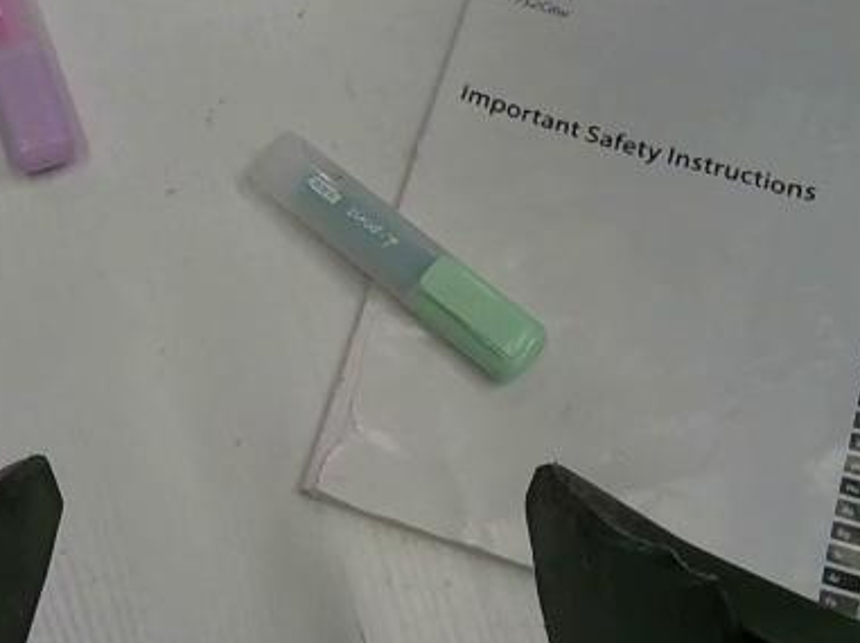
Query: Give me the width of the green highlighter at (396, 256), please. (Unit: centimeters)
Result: Best guess: 2.3 cm.
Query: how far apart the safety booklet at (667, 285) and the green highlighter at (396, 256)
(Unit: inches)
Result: I'd say 3.9 in.
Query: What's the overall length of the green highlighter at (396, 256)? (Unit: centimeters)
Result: Looks like 11.9 cm.
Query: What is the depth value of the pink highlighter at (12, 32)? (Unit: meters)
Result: It's about 0.317 m away.
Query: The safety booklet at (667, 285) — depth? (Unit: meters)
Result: It's roughly 0.312 m from the lens.
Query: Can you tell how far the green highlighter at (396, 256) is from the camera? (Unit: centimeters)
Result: That's 29.7 cm.
